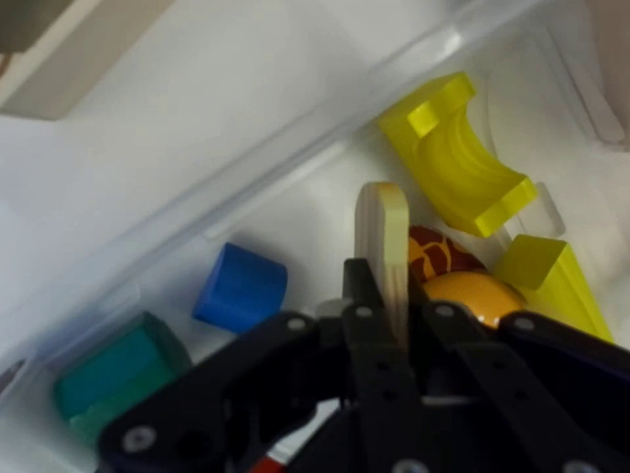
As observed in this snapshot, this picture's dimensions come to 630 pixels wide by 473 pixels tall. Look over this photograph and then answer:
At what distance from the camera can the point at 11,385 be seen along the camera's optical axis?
0.535 feet

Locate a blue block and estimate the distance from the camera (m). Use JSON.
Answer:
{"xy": [241, 290], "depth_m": 0.182}

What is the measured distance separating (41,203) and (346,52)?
0.139m

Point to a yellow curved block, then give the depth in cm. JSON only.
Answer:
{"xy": [441, 163], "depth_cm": 20.5}

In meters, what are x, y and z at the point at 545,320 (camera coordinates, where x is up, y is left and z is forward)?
(-0.021, -0.057, 0.124)

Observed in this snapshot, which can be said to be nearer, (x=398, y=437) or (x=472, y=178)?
(x=398, y=437)

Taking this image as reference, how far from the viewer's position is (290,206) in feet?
0.690

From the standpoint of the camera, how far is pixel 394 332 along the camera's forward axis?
0.471 ft

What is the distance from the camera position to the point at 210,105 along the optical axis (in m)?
0.195

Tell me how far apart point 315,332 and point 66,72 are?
111 mm

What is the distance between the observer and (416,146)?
0.196 m

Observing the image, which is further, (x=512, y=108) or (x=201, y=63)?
(x=512, y=108)

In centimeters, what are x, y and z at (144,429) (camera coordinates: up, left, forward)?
(-3.5, 3.1, 8.4)

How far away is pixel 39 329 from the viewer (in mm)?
193

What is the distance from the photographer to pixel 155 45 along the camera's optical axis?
0.186 metres

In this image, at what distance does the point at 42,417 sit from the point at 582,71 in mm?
268

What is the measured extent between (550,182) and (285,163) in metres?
0.129

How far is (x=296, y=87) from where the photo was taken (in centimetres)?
20.2

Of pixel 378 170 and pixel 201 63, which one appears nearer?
pixel 201 63
